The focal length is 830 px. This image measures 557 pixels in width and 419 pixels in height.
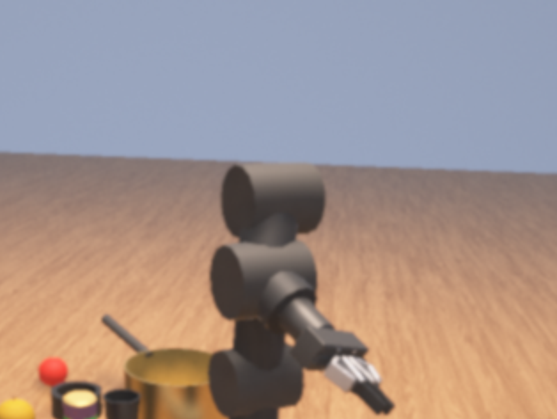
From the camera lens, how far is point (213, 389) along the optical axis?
123.9cm

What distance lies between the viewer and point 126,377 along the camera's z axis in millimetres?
1448

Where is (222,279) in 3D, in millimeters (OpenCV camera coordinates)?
(-74, 93, 1104)

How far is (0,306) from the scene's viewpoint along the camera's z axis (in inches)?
86.05

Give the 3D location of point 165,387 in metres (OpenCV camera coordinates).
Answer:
(-0.192, 0.307, 1.399)

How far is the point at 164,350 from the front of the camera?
5.198 ft

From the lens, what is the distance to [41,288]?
238.6 cm

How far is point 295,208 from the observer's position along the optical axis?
1.137 metres

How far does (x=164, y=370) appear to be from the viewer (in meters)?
1.590

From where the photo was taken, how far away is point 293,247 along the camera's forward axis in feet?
3.663

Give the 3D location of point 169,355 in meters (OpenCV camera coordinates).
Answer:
(-0.211, 0.285, 1.589)

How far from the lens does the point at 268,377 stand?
1.194 meters
